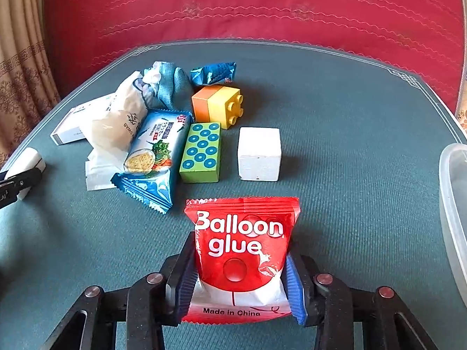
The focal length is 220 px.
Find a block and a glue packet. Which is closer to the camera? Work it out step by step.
Block: pixel (258, 144), depth: about 15.1 cm
Glue packet: pixel (242, 235), depth: about 9.5 cm
Compare the depths: 9.5 < 15.1
Answer: glue packet
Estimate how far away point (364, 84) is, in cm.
28.3
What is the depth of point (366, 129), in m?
0.21
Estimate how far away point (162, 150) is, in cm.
16.4
